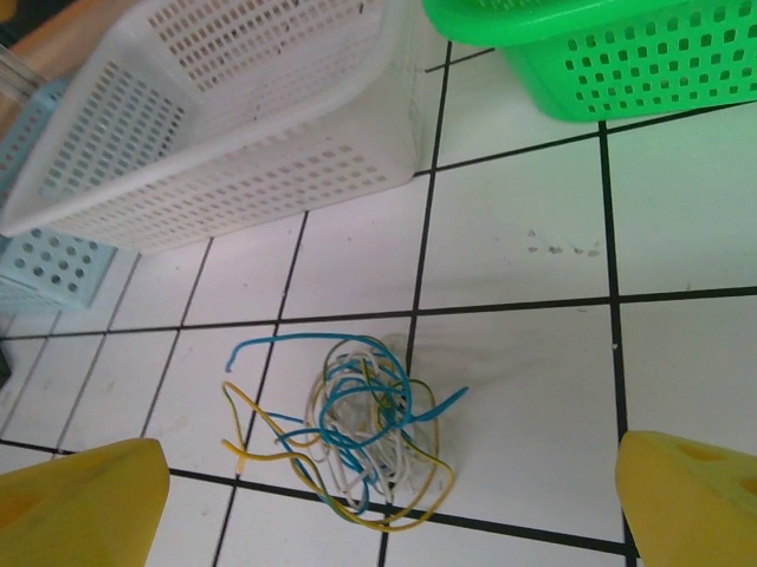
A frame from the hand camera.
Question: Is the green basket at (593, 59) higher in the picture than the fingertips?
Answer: Yes

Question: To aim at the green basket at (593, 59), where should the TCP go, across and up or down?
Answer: Right 9.1 cm and up 7.2 cm

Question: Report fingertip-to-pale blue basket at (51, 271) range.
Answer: 43.4 cm

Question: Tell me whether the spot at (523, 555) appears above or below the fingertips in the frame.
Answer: Below

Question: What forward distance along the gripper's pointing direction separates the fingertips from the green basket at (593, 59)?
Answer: 15.8 cm

